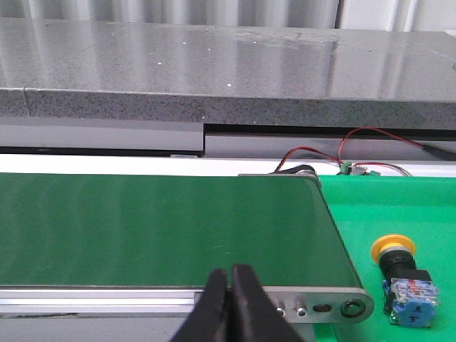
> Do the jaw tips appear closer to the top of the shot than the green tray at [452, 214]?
No.
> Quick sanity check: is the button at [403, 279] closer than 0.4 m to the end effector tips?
yes
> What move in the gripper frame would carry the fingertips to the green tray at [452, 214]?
It's 25.1 cm to the right, 12.1 cm down and 33.1 cm forward in the gripper's frame.
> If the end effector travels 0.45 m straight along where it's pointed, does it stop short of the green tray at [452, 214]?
no
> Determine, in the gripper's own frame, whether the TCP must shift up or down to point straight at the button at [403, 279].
To aim directly at the button at [403, 279], the end effector must shift, in its own frame, down.
